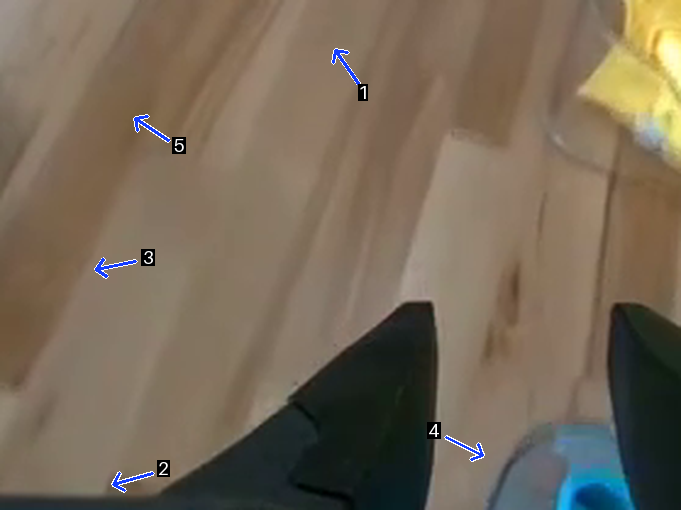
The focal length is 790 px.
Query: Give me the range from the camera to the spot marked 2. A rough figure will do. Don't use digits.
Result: three hundred twenty-eight millimetres
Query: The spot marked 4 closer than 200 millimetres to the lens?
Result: no
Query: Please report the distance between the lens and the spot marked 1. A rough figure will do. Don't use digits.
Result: four hundred millimetres
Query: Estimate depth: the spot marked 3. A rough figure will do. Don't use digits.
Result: three hundred fifty-four millimetres
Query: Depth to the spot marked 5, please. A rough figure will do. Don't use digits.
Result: three hundred seventy-eight millimetres
